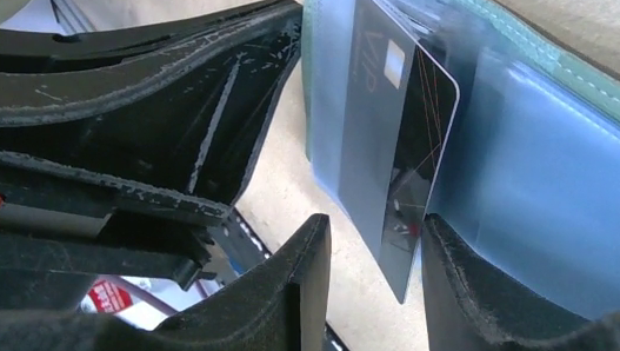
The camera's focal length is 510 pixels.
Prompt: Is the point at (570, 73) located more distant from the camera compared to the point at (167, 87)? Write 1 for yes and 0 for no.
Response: 0

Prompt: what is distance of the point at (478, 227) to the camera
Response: 14.3 centimeters.

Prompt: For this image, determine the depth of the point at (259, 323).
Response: 7.2 centimeters.

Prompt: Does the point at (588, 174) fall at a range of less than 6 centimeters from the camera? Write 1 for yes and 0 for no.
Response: 0

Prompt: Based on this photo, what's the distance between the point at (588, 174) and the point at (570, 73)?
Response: 2.3 centimeters.

